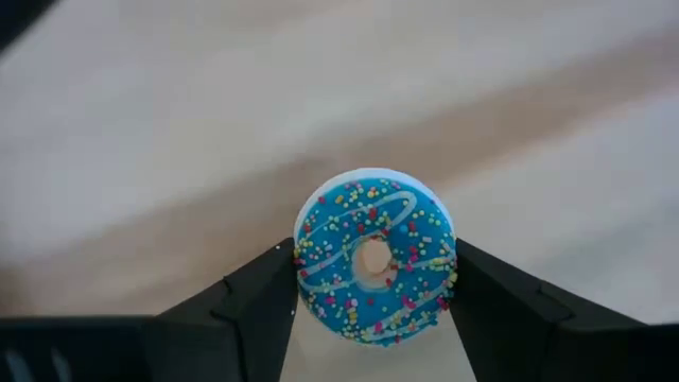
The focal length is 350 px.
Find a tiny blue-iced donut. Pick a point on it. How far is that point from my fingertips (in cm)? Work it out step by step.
Where the fingertips would meet: at (373, 255), depth ≈ 11.0 cm
Tiny blue-iced donut: at (373, 205), depth ≈ 8.9 cm
Ahead = object depth - fingertip depth = 8.9 - 11.0 = -2.1 cm
Right of the fingertips ≈ -0.2 cm
Down from the fingertips ≈ -1.6 cm
Total distance = sqrt(ahead^2 + right^2 + down^2) = sqrt((-2.1)^2 + (-0.2)^2 + (-1.6)^2) = 2.6 cm
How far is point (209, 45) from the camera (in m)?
0.130
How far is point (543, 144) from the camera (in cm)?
13.8
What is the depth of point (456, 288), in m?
0.093
